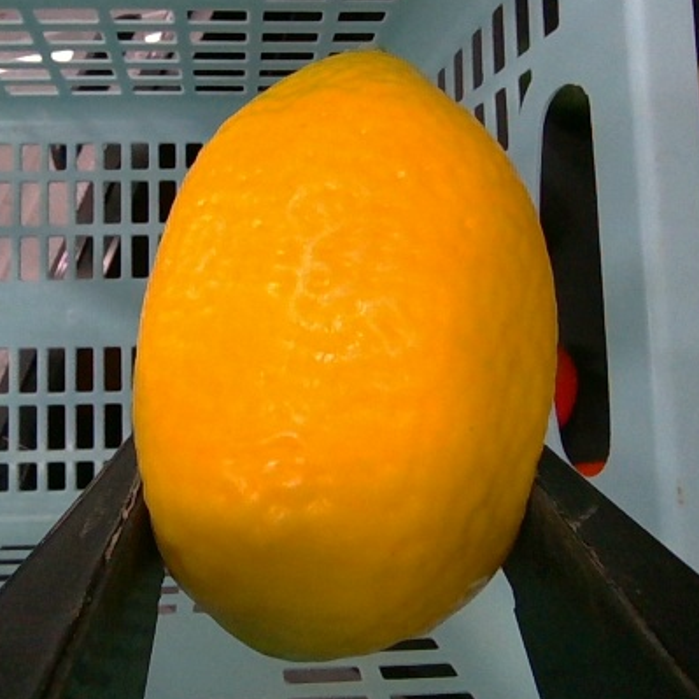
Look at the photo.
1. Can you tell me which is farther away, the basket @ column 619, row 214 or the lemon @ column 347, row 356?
basket
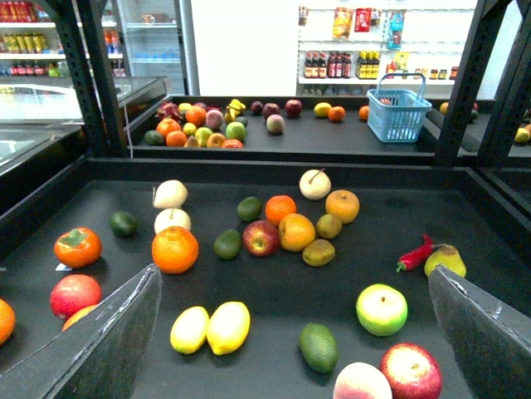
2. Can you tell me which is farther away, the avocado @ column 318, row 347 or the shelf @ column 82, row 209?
shelf
